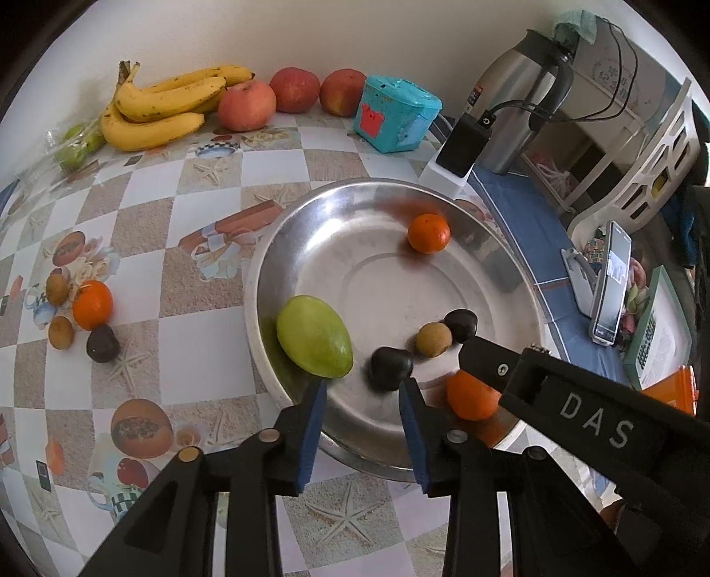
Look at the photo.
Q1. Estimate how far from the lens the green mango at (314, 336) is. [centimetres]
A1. 14.5

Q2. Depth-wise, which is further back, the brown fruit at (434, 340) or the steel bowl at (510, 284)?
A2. steel bowl

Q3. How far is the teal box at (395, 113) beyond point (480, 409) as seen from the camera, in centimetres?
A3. 8.5

